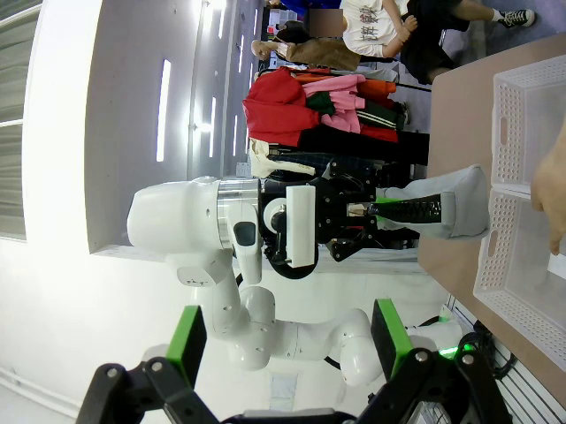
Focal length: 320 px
Hey, which is nearer the camera, the surface at (363, 216) or the surface at (375, 267)? Tell me briefly. The surface at (363, 216), by the look of it.
If I'm looking through this camera, how far away is the surface at (23, 168) (m)? Tell me briefly. That's 1.69 m.
At what distance from the camera does the surface at (188, 162) appear (m)? Tell me briefly. The depth is 3.89 m.
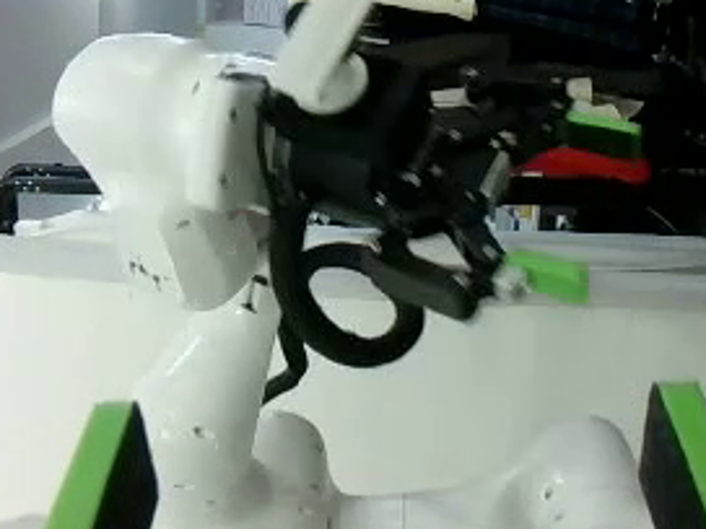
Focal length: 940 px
If I'm looking through this camera, how far away is the surface at (465, 353) (m)? Tell me briefly. That's 1.93 m.
At what distance from the camera does the surface at (19, 377) appear (m)? Tell me briefly. The depth is 1.95 m.
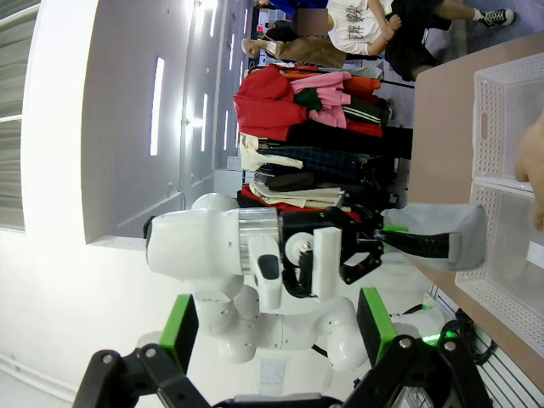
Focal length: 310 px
If I'm looking through this camera, how far away is the surface at (490, 117) (m)? Tell me briefly. That's 0.47 m.
At what distance from the camera does the surface at (92, 305) appear (m)? Tell me briefly. The depth is 1.90 m.
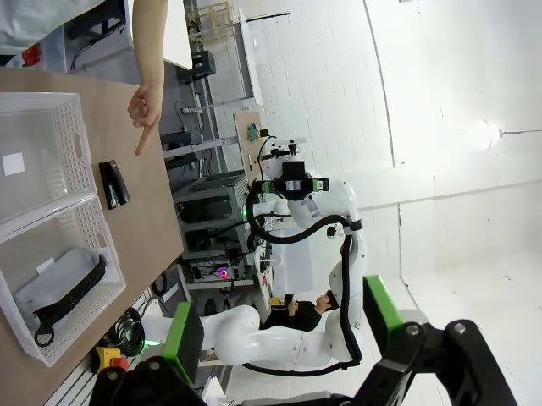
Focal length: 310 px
If I'm looking through this camera, how far away is the surface at (323, 120) (m)? Tell me briefly. That's 4.09 m.
At what distance from the camera does the surface at (52, 205) appear (m)? Tell me briefly. The depth is 0.46 m.
